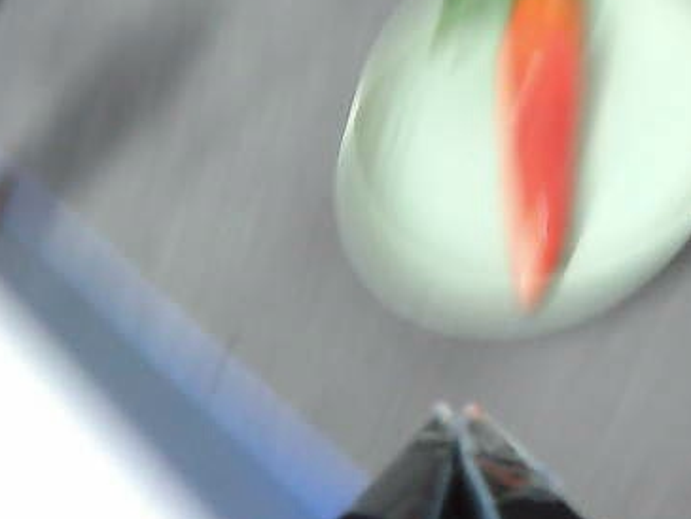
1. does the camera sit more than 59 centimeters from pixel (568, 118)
No.
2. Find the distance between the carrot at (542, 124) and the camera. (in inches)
15.5 inches.
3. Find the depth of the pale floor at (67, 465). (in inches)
17.5 inches.
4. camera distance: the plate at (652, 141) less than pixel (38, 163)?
Yes.
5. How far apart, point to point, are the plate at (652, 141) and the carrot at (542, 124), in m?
0.057 meters.
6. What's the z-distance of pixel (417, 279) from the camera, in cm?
41.9 centimeters.
